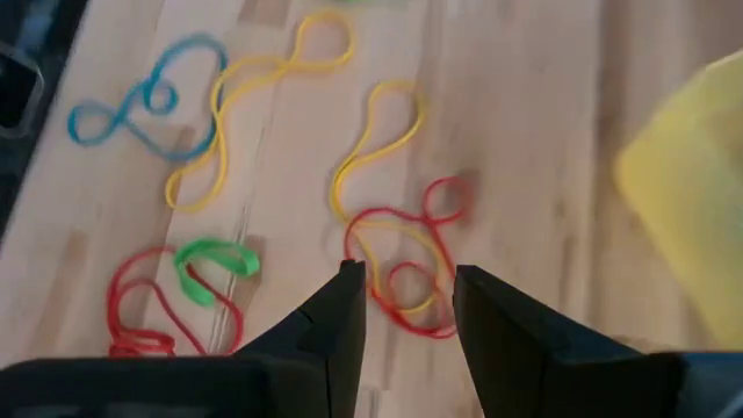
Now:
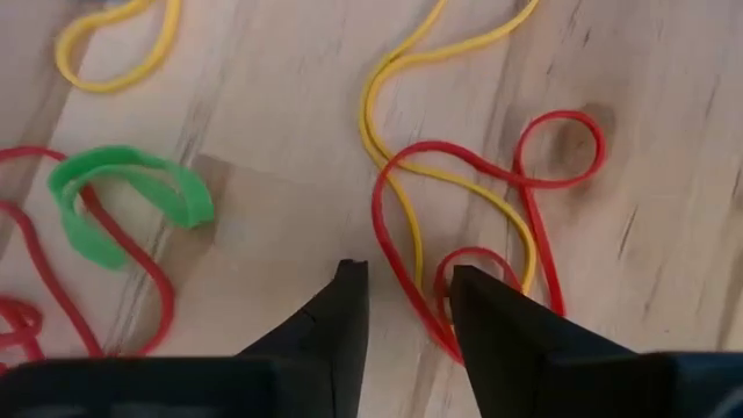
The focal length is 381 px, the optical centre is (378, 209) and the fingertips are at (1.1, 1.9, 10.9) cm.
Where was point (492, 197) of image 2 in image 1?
[414, 234]
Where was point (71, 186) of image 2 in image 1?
[181, 265]
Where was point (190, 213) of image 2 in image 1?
[248, 267]
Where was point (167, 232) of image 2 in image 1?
[234, 283]
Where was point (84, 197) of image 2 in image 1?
[187, 270]
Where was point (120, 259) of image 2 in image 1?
[211, 300]
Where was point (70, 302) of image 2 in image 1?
[186, 329]
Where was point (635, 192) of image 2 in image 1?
[498, 216]
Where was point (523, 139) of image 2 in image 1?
[426, 197]
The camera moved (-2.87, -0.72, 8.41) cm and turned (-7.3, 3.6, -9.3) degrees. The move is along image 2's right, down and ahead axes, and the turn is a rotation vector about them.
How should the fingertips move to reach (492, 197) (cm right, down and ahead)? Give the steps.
In image 1: (414, 234)
Lens distortion: small
Corrected for the turn = (414, 234) rotated by (7.3, -3.6, 9.3) degrees = (389, 189)
Disparity in x = 389 - 492 = -103 px
Pixels from centre = 389 - 378 = 11 px
Depth = (focal length · move right - pixels from centre · move ahead) / disparity = (381 · (-2.87) - 11 · 8.41) / (-103) = (-1093.47 - 92.51) / (-103) = -1185.98 / (-103) = 11.5 cm
Right of the camera = (x - centre x) · depth / focal length = (492 - 378) · 11.5 / 381 = 3.4 cm
Down from the camera = (y - centre y) · depth / focal length = (197 - 209) · 11.5 / 381 = -0.4 cm
Offset = (right, down, depth) - fingertips = (3.4, -0.4, 11.5) - (1.1, 1.9, 10.9) = (2.3, -2.3, 0.6) cm
Between the fingers? no
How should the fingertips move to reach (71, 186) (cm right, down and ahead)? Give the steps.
In image 1: (181, 265)
Lens distortion: small
Corrected for the turn = (181, 265) rotated by (7.3, -3.6, 9.3) degrees = (148, 182)
Disparity in x = 148 - 71 = 77 px
Pixels from centre = 148 - 378 = -230 px
Depth = (focal length · move right - pixels from centre · move ahead) / disparity = (381 · (-2.87) - (-230) · 8.41) / 77 = (-1093.47 - (-1934.3)) / 77 = 840.83 / 77 = 10.9 cm
Right of the camera = (x - centre x) · depth / focal length = (71 - 378) · 10.9 / 381 = -8.8 cm
Down from the camera = (y - centre y) · depth / focal length = (186 - 209) · 10.9 / 381 = -0.7 cm
Offset = (right, down, depth) - fingertips = (-8.8, -0.7, 10.9) - (1.1, 1.9, 10.9) = (-9.9, -2.6, 0.0) cm
Between the fingers? no
